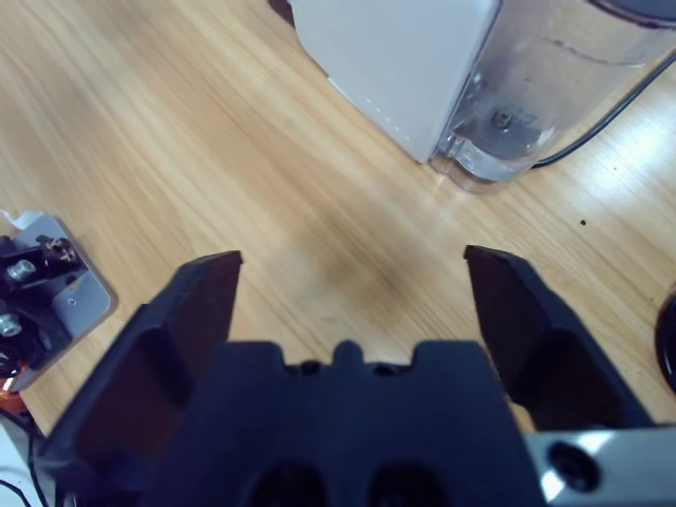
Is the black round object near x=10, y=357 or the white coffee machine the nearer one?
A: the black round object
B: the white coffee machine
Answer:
B: the white coffee machine
